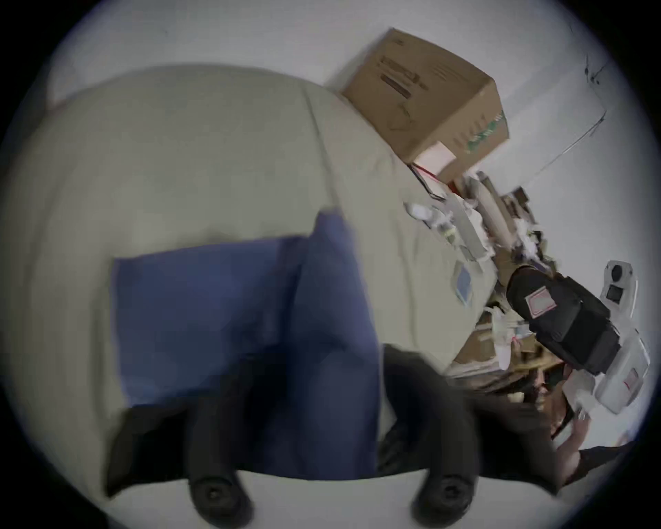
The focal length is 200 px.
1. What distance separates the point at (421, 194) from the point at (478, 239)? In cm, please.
28.5 centimeters
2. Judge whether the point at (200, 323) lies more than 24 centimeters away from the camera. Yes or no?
No
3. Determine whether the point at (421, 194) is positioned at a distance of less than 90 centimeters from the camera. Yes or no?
Yes
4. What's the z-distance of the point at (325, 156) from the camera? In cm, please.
36.0 centimeters
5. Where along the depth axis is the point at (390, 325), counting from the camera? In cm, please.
26.3 centimeters
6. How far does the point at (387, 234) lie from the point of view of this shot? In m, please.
0.350 meters
